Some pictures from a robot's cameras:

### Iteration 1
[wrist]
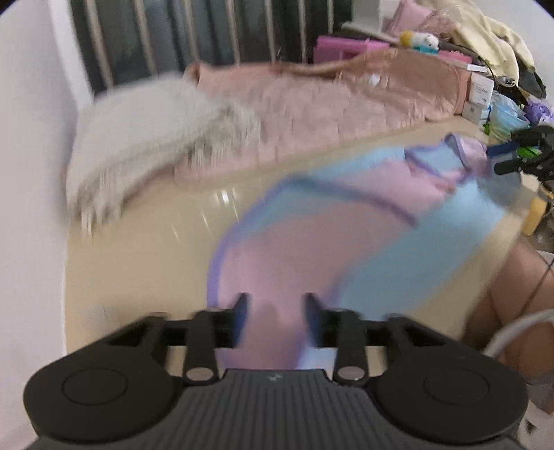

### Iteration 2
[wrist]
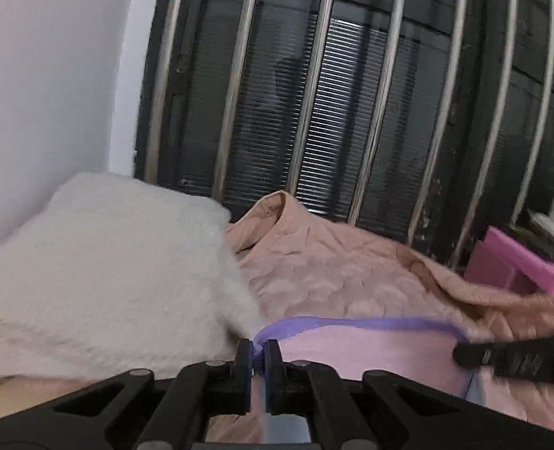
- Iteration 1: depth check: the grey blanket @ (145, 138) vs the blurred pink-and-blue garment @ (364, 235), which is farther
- The grey blanket is deeper.
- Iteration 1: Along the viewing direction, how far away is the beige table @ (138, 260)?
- Estimated at 10.9 inches.
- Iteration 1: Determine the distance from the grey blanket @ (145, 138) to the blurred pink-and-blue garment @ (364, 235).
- Close to 12.9 inches.
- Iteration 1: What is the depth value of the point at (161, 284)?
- Around 9.8 inches.
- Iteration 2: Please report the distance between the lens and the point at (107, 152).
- The depth is 27.2 inches.
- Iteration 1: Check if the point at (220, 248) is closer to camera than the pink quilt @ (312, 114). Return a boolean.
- true
